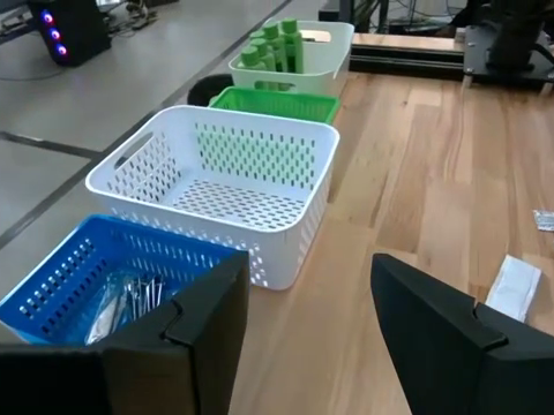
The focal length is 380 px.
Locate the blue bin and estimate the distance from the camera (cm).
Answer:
(105, 287), 33.1 cm

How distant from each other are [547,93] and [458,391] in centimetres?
61.8

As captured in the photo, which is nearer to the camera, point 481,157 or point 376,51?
point 481,157

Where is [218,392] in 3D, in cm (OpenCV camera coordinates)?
(-1.1, 3.7, 7.3)

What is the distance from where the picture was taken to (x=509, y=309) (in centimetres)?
28.7

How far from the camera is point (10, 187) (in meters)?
1.918

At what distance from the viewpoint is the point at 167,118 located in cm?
39.8

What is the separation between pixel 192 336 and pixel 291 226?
199 millimetres

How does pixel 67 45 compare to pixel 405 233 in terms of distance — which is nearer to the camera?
pixel 405 233

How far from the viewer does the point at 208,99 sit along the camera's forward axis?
1.756ft

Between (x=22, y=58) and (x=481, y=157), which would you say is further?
(x=22, y=58)

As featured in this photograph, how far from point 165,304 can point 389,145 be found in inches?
17.29

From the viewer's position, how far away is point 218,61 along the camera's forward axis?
296.8 cm

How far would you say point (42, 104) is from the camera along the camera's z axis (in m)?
2.620

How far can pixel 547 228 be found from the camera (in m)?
0.348

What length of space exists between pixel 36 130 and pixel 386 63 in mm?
2433

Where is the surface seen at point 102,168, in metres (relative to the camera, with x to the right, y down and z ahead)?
(-0.154, -0.034, 0.330)

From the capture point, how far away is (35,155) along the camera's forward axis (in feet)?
6.985
